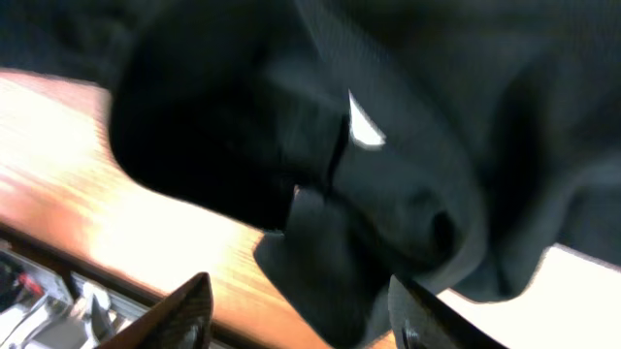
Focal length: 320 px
In camera coordinates, the spot at pixel (47,301) has a depth of 15.4 inches.
The spot at pixel (384,179) and the spot at pixel (47,301) are 18.0 inches apart.
The distance from the camera to the spot at pixel (113,63) comes out to 7.3 inches.
The range from the camera to the spot at pixel (384,179) is 6.7 inches.
